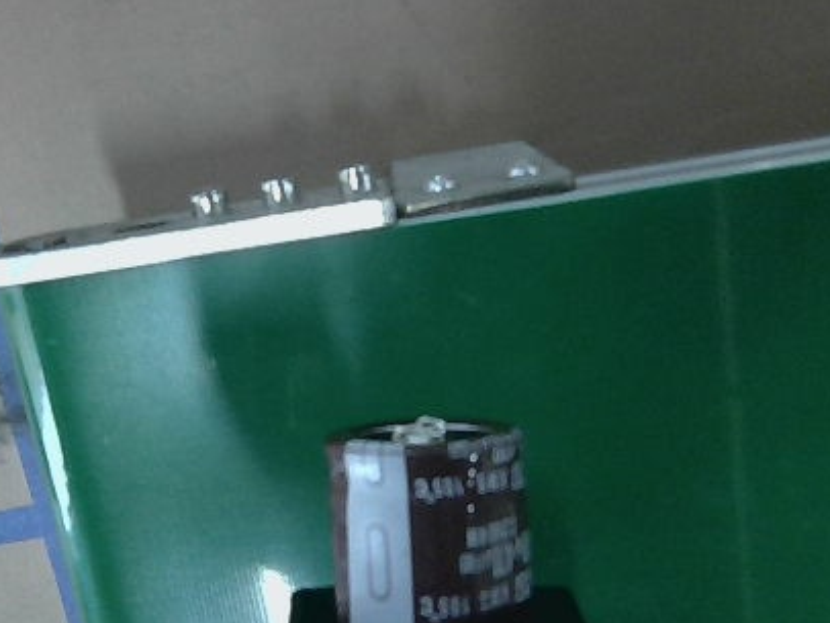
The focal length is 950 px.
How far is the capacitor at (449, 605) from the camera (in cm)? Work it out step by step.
Real size ≈ 2.7 cm
Edges: (338, 613), (528, 601)
Apparent size = √((528 - 338)² + (613 - 601)²) = 190 px
Distance = focal length · real size / apparent size = 950 · 2.7 / 190 = 13.5 cm
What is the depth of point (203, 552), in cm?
19.4
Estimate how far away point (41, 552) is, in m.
0.271
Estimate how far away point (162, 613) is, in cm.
19.7
